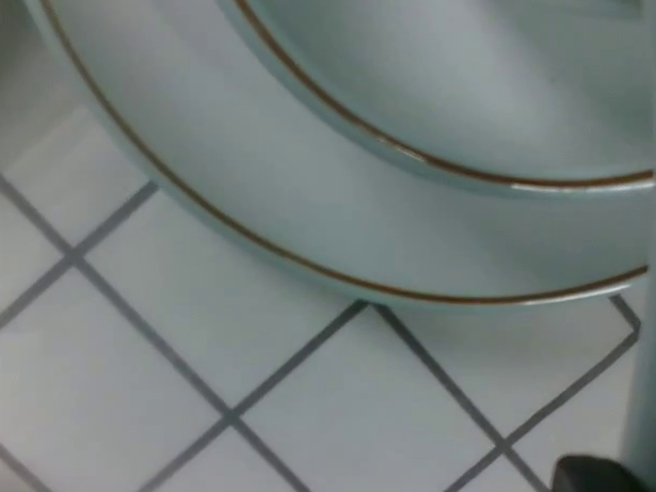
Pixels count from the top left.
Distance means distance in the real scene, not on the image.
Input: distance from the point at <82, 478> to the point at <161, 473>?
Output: Around 1.6cm.
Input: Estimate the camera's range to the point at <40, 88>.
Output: 18.6cm.
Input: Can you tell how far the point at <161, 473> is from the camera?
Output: The point at <161, 473> sits about 20.4cm away.
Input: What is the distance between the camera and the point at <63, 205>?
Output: 19.1cm or so.
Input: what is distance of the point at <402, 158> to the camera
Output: I'd say 14.8cm.
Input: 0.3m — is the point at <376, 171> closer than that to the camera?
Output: yes
